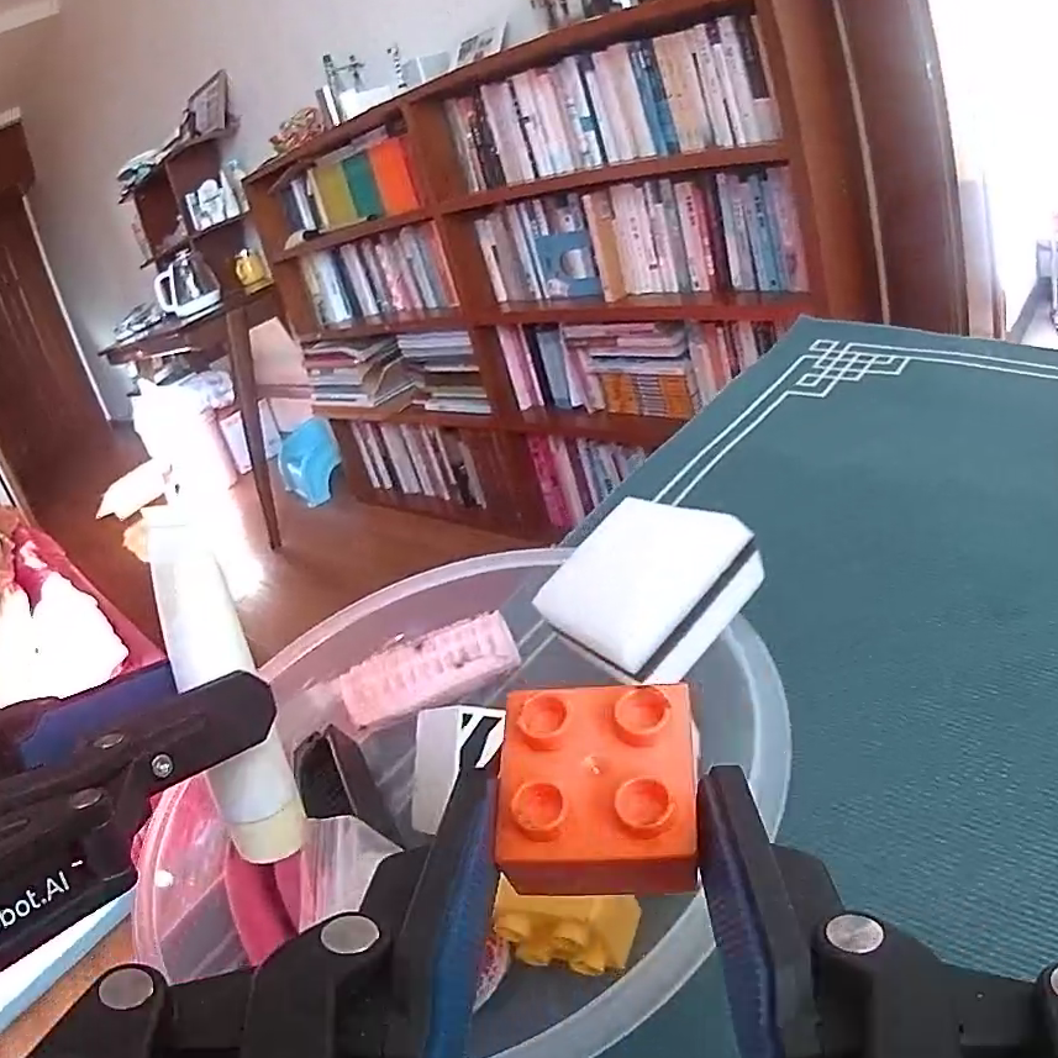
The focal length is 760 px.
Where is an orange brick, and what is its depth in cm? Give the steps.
Position in the image: (594, 801)
Endpoints: (596, 687), (596, 895)
Size in the image = 895 − 687 = 208 px
True size ≈ 3.4 cm
Depth = focal length × true size ÷ size in the image = 760 × 3.4 ÷ 208 = 12.4 cm
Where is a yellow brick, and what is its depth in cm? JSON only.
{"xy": [569, 932], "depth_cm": 17.6}
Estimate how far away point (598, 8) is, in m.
1.025
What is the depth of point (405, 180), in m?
1.505
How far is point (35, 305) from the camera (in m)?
3.797
